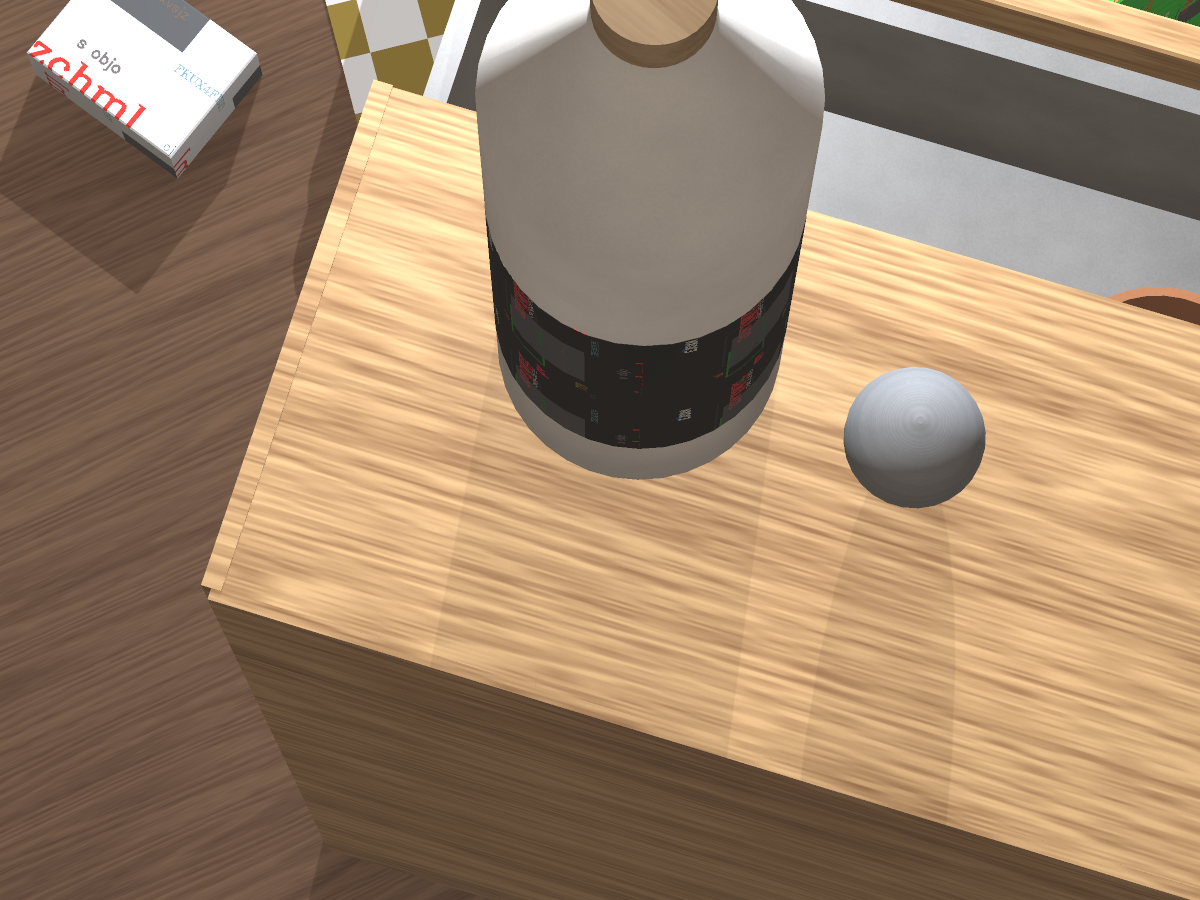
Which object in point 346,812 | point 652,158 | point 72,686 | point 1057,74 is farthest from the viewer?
point 72,686

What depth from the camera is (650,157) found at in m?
0.934

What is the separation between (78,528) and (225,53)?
227mm

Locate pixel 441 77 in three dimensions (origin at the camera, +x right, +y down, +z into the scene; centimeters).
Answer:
(-5.1, -12.1, 125.2)

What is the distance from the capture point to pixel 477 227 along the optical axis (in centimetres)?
120.6

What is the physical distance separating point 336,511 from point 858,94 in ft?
0.865

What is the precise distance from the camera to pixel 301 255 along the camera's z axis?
69.89 inches

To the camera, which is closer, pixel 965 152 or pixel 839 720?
pixel 839 720

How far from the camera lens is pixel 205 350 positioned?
1764 mm

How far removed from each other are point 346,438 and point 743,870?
0.278m

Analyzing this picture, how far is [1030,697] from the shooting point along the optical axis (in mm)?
1170

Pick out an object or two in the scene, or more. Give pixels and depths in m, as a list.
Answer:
- ball (914,437): 1.146 m

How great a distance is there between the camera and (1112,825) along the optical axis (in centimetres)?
116.1

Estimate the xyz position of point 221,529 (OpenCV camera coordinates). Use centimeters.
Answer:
(-11.6, 2.4, 118.2)

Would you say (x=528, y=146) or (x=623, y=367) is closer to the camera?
(x=528, y=146)

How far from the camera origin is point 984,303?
120.0cm

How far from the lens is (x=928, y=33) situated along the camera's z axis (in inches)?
49.43

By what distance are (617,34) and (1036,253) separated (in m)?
0.474
